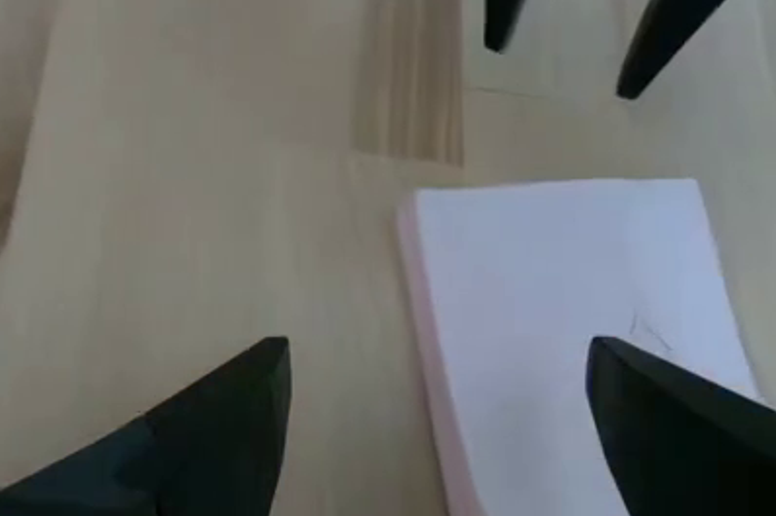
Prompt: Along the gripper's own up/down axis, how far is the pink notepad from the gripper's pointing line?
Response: 4 mm up

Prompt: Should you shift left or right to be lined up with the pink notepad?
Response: right

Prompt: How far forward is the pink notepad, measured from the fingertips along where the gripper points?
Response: 33 mm

